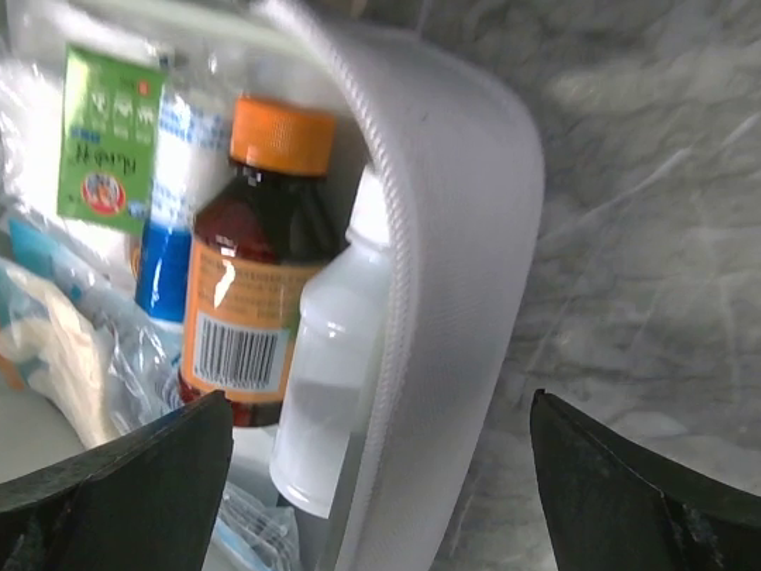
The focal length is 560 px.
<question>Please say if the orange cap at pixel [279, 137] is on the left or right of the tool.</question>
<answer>left</answer>
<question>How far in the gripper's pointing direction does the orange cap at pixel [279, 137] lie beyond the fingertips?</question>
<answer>2.2 in</answer>
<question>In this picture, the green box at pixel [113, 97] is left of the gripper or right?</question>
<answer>left</answer>
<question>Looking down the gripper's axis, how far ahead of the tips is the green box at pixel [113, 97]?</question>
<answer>3.8 in</answer>
